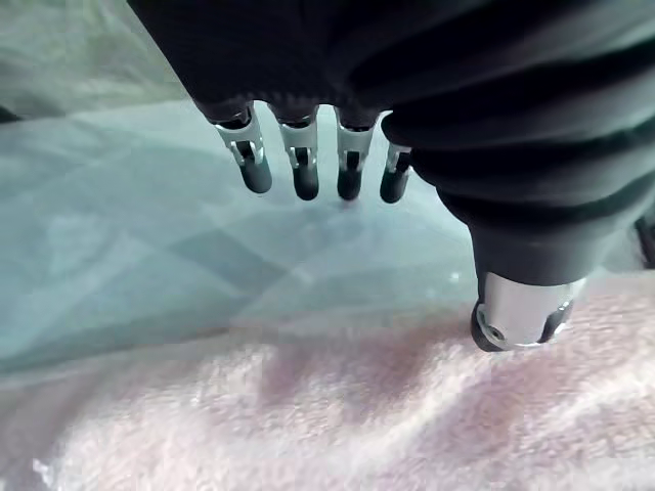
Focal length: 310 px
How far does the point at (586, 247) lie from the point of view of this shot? Around 6.3 centimeters
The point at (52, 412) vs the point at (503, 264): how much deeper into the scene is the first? Around 5.7 centimeters
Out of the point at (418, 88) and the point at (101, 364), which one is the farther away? The point at (101, 364)
